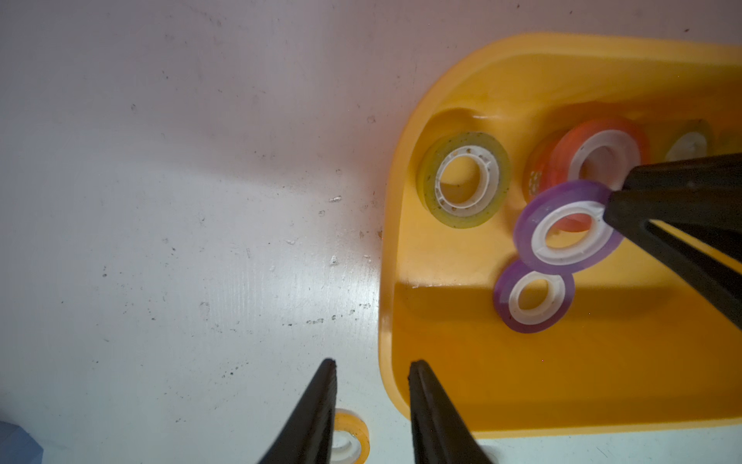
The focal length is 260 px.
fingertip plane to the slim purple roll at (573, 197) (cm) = 6.5
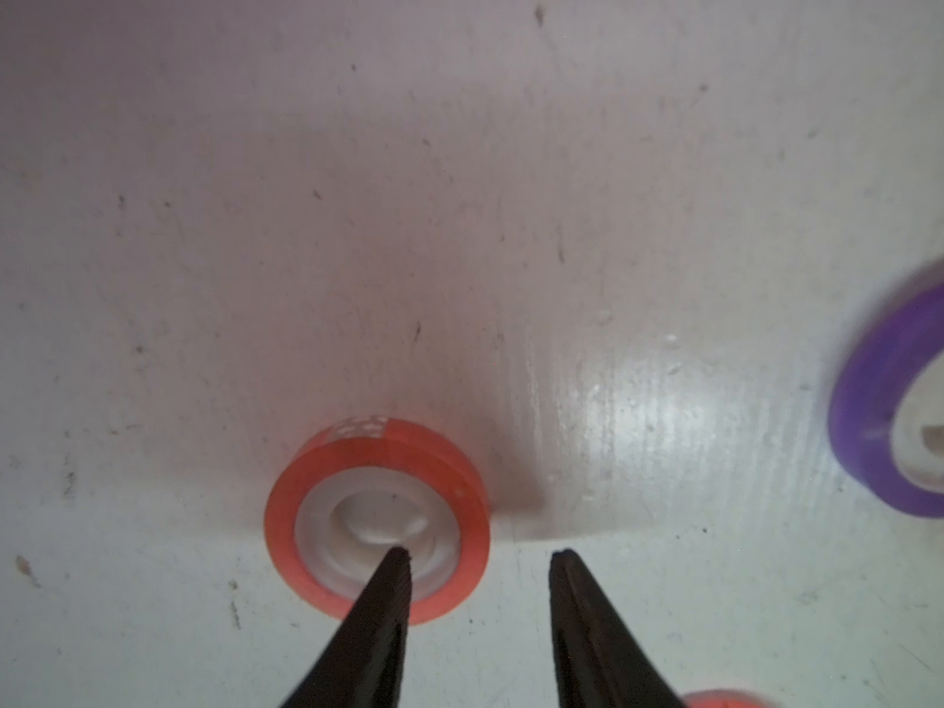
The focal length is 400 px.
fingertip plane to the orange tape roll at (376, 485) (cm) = 1.0
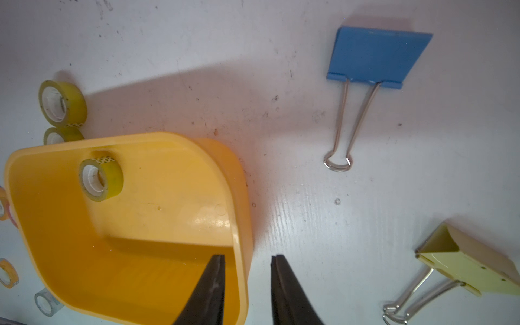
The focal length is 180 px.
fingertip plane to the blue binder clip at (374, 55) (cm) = 7.7
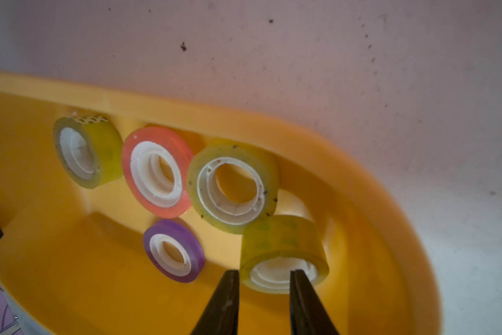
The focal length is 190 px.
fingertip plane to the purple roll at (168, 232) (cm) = 5.3
